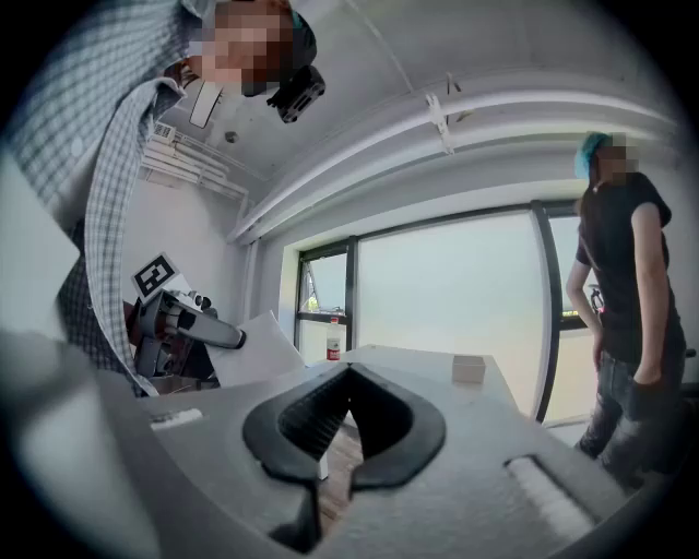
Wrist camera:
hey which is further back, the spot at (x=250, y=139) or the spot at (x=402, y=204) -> the spot at (x=250, y=139)
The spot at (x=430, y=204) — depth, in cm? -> 112.2 centimetres
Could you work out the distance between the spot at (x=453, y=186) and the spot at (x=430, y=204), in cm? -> 21.6 centimetres
